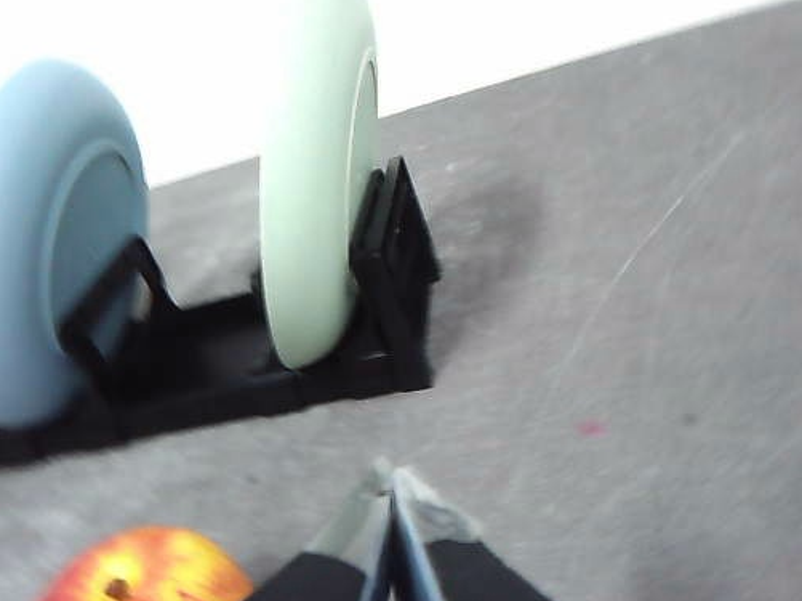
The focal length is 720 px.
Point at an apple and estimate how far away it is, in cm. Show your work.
Position in the image: (151, 574)
Endpoints: (53, 582), (242, 570)
Size in the image = √((242 − 53)² + (582 − 570)²) = 189 px
True size ≈ 6.1 cm
Distance = focal length × true size / size in the image = 720 × 6.1 / 189 = 23.2 cm
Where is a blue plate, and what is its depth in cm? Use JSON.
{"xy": [45, 197], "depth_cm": 33.6}
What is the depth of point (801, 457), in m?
0.255
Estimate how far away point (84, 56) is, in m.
0.744
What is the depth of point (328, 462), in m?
0.339
